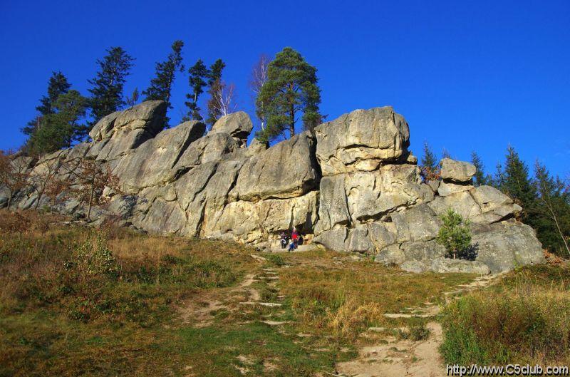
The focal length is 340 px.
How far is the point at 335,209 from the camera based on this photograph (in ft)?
113

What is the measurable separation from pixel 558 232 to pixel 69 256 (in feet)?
143

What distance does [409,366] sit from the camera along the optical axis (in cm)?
854

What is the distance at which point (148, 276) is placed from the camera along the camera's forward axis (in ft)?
53.5

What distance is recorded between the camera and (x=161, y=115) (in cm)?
5650

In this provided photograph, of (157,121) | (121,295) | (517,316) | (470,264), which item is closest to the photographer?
(517,316)

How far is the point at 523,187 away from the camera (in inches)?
1566

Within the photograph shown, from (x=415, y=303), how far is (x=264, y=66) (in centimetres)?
5126

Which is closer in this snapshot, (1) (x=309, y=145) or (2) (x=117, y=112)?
(1) (x=309, y=145)

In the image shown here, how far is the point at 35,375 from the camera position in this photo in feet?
24.1

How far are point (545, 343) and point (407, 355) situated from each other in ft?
10.4

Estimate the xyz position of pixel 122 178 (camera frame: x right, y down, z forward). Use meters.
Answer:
(-22.72, -1.39, 46.88)

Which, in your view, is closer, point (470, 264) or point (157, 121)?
point (470, 264)

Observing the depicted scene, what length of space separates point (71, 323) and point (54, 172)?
45570 millimetres

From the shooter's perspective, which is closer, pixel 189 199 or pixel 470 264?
pixel 470 264

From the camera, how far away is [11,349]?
320 inches

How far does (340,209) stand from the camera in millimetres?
34094

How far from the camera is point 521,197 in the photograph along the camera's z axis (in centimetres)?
3956

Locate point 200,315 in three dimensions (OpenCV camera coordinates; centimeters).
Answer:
(-326, 489, 1296)

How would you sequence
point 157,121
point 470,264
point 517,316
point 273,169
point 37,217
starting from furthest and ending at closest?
point 157,121 → point 273,169 → point 37,217 → point 470,264 → point 517,316

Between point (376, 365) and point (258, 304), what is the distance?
6380 millimetres

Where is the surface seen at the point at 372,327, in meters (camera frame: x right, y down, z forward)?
(3.06, 4.87, 11.77)

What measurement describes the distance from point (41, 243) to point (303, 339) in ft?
51.0
